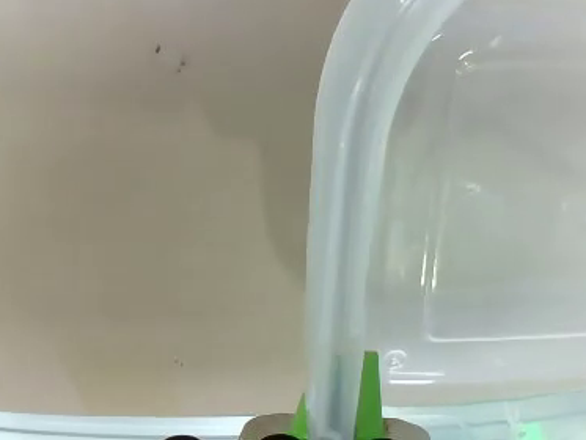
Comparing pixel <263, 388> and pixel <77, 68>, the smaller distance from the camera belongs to pixel <77, 68>.
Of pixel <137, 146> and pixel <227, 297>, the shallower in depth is pixel <137, 146>.
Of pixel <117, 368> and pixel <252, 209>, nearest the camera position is pixel <252, 209>.
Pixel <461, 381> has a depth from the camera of 22cm.
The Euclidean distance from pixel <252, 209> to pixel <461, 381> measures 11cm.
